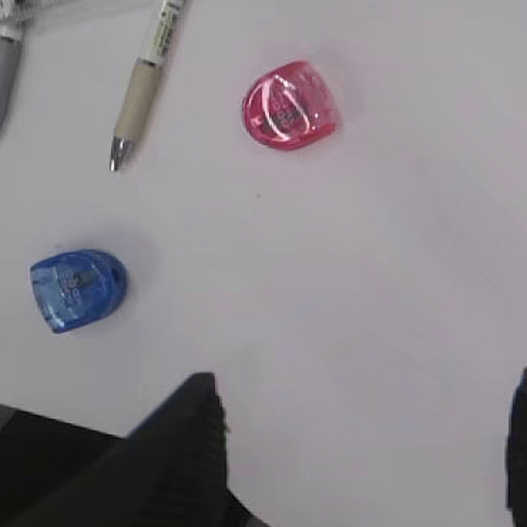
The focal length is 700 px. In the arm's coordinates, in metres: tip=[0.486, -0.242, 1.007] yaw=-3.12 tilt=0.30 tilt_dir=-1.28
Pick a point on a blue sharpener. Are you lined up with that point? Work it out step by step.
Blue sharpener: at (79, 285)
Going straight down, the gripper lands at: (391, 235)
Gap right in the picture: about -0.147 m
Gap up in the picture: about -0.022 m
Picture right, in the arm's axes = (cos(yaw), sin(yaw)) = (cos(-3.12), sin(-3.12)) = (-1.000, -0.022)
Picture up, in the arm's axes = (-sin(yaw), cos(yaw)) = (0.022, -1.000)
Move = gap right * picture right + gap up * picture up = -0.147 * (-1.000, -0.022) + (-0.022) * (0.022, -1.000) = (0.147, 0.025) m
New position = tip + move = (0.486, -0.242) + (0.147, 0.025) = (0.633, -0.217) m
Length of the move = sqrt(0.147^2 + 0.025^2) = 0.149 m
Lined up (within 0.02 m)? 0.149 >= 0.02, so no
